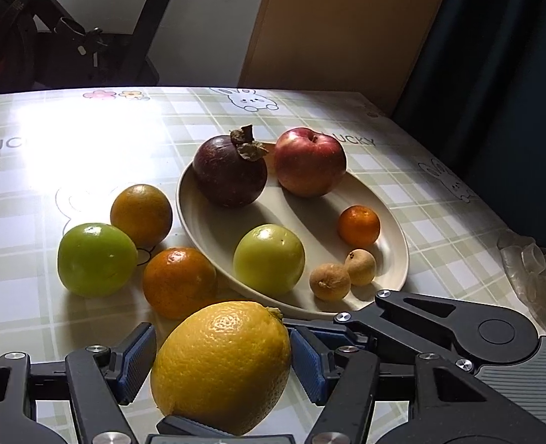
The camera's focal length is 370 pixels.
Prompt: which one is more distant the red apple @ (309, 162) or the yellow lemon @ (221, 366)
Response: The red apple

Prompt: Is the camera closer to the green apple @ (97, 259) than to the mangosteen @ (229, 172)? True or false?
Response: True

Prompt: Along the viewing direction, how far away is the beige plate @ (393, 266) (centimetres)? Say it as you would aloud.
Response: Thirty centimetres

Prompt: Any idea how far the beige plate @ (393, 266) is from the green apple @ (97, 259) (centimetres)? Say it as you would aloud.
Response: Twenty-three centimetres

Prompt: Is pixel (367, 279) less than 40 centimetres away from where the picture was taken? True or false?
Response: True

